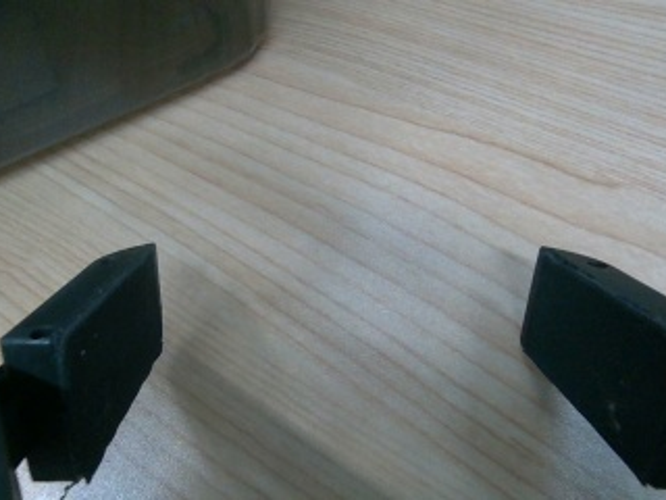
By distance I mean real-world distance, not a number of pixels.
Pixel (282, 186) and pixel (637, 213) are 9.2 cm apart.
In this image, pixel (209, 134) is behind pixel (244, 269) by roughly 2.3 cm.
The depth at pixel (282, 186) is 12.7 cm.
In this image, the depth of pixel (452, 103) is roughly 14.1 cm.
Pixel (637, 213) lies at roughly 12.1 cm from the camera.
